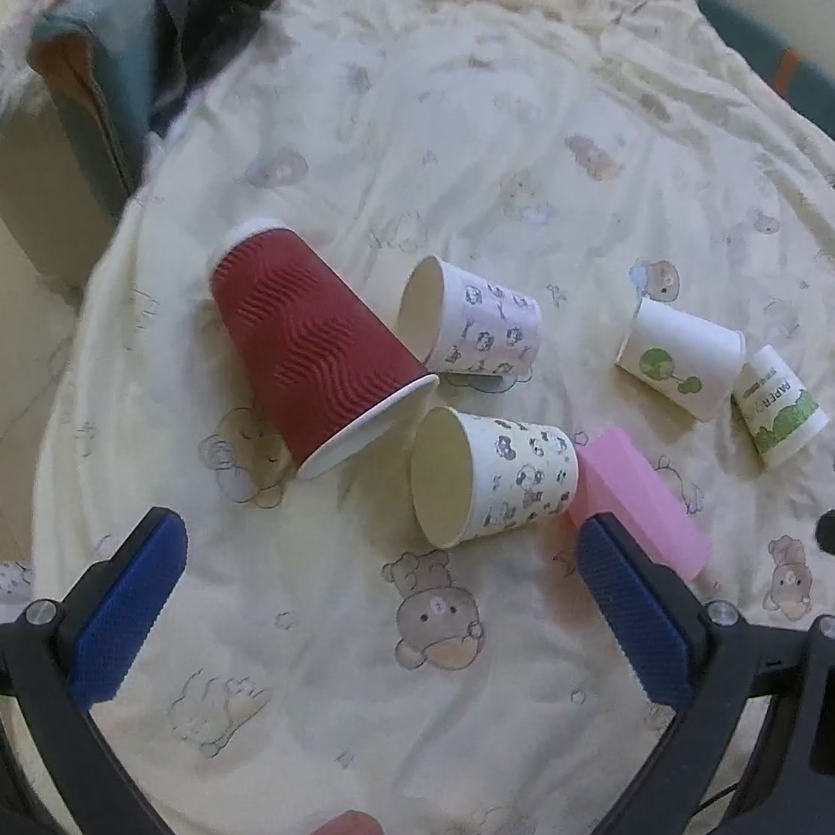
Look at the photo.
Give the pixel coordinates of a pink cup.
<640, 501>
Find the ribbed red cup. Give the pixel, then the depth in centimetres.
<311, 352>, 20.9 centimetres
Point to a cream bedsheet.
<528, 128>
